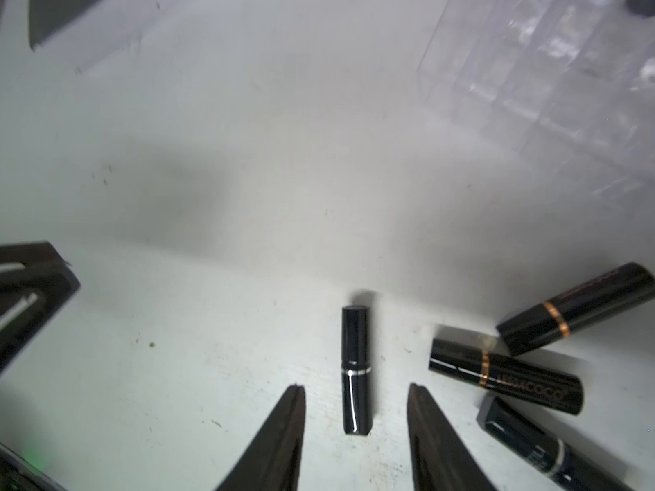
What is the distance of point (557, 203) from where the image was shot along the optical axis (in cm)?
15.8

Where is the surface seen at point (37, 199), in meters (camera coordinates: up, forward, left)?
(0.051, 0.362, 0.346)

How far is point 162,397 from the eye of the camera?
0.859ft

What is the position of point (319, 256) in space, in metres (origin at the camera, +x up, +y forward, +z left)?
(-0.008, 0.215, 0.005)

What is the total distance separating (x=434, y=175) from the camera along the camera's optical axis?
18.8 centimetres

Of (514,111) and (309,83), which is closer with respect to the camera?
(514,111)

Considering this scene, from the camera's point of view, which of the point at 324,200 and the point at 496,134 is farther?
the point at 324,200

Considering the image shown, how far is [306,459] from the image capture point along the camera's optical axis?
0.20m

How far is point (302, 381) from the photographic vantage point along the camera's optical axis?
212mm

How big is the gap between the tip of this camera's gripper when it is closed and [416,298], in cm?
10.6

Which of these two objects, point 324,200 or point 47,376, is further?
point 47,376

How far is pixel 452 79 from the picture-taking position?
0.19 metres

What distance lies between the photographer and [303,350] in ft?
0.70

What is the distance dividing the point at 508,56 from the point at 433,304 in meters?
0.17

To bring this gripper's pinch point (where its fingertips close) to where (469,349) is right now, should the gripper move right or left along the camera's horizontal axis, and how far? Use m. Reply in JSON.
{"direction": "right", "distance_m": 0.076}

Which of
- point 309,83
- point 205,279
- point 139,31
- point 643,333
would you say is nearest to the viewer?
point 643,333

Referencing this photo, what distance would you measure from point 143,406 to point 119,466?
0.06 metres

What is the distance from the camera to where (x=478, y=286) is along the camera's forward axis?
0.562ft

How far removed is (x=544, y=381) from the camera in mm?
139

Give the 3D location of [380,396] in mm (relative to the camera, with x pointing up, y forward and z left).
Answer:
(-98, 189, -38)

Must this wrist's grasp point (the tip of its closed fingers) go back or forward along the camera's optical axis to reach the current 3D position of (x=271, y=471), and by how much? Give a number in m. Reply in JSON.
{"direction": "back", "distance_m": 0.030}

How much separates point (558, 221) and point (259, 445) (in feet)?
0.63

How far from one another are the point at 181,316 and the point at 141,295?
5.4 cm

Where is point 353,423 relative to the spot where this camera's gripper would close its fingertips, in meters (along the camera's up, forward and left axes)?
(-0.057, 0.082, -0.008)

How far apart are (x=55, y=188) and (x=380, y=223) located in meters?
0.39

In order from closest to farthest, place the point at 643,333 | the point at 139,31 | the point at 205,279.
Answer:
the point at 643,333 < the point at 205,279 < the point at 139,31

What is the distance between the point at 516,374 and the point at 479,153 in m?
0.13
